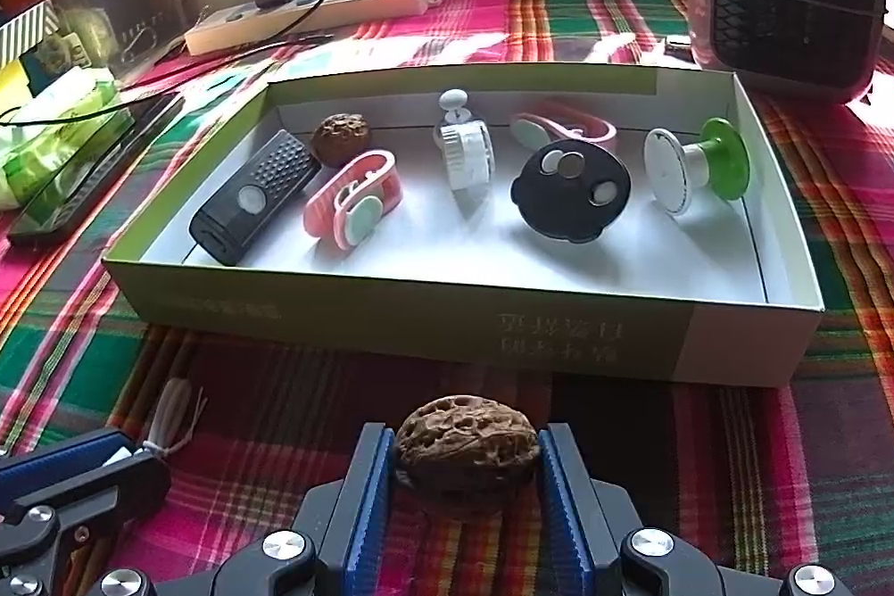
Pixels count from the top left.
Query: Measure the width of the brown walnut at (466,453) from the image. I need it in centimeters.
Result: 3.0 cm
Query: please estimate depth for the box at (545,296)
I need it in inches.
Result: 5.5 in
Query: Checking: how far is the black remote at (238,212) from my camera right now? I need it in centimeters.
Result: 21.0 cm
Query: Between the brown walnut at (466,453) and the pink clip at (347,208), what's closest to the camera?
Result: the brown walnut
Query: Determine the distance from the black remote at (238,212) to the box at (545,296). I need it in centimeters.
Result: 13.8 cm
